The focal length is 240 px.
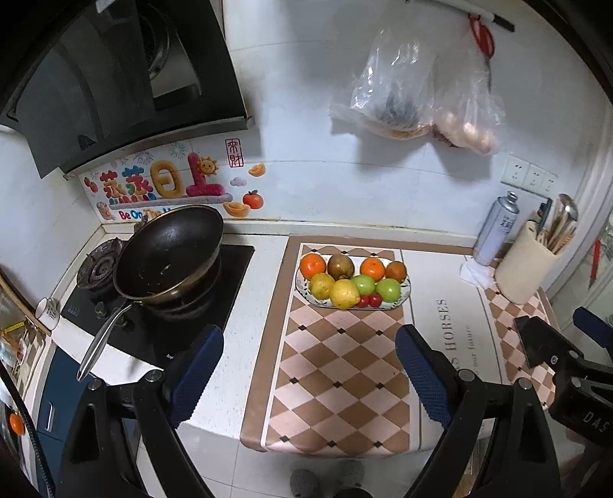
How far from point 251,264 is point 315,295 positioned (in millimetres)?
219

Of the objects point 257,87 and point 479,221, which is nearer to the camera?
point 257,87

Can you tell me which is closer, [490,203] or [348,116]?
[348,116]

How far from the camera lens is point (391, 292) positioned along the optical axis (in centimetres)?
49.3

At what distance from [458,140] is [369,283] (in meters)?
0.373

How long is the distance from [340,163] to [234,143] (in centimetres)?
27.0

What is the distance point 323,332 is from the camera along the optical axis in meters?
0.485

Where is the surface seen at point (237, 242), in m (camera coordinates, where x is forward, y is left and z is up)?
(0.695, 0.216, 0.055)

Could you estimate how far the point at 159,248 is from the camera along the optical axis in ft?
1.865

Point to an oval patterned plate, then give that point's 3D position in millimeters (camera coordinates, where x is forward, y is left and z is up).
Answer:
[407,288], at (525, -237, -68)

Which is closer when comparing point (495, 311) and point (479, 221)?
point (495, 311)

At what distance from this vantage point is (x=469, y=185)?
1.684 ft

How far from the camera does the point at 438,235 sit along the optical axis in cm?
64.2

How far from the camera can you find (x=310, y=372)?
16.63 inches

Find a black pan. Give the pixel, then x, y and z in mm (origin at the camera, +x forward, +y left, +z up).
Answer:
[169,255], at (569, 385, 14)

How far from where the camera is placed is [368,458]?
30.7 centimetres

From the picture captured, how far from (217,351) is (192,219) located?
570mm

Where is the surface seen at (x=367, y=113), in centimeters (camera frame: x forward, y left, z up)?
(32.6, -9.7, 24.2)

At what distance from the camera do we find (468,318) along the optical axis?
478mm

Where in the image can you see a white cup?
[48,312]
